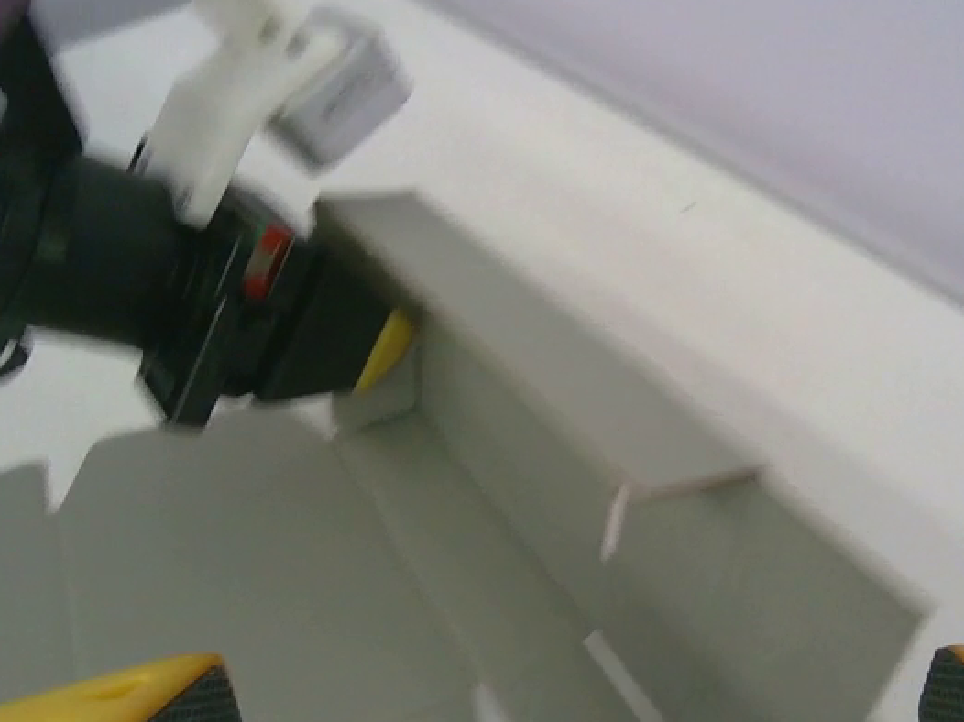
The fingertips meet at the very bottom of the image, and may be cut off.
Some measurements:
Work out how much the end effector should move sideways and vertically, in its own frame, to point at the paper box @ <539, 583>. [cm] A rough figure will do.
2 cm left, 13 cm down
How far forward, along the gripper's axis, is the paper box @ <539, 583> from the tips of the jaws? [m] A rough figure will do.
Around 0.18 m
